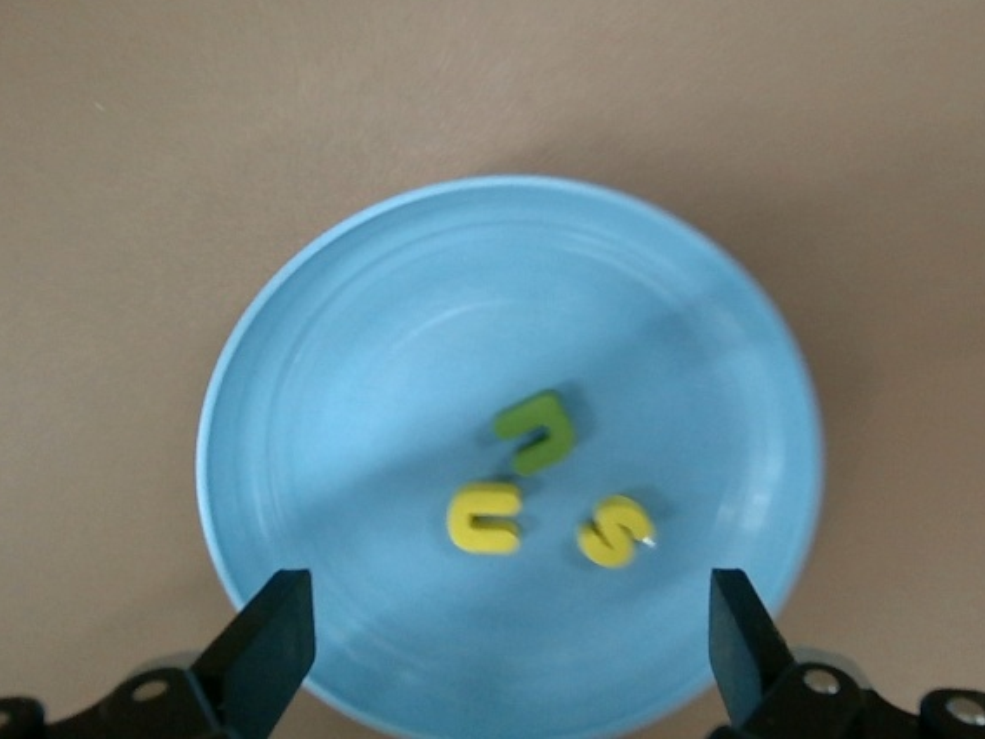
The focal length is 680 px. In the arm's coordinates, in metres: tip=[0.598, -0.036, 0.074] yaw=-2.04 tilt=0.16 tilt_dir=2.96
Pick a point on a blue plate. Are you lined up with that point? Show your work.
Blue plate: at (468, 296)
Spot straight below the gripper: (516, 468)
Offset right in the picture ≈ -0.014 m
Offset up in the picture ≈ 0.058 m
Picture right, in the arm's axes = (cos(yaw), sin(yaw)) = (cos(-2.04), sin(-2.04)) = (-0.452, -0.892)
Picture up, in the arm's axes = (-sin(yaw), cos(yaw)) = (0.892, -0.452)
Move = offset right · picture right + offset up · picture up = -0.014 · (-0.452, -0.892) + 0.058 · (0.892, -0.452) = (0.058, -0.014) m
New position = tip + move = (0.598, -0.036) + (0.058, -0.014) = (0.656, -0.050) m
Length of the move = √(0.058² + (-0.014)²) = 0.060 m
Lined up (within 0.02 m)? 0.060 ≥ 0.02, so no
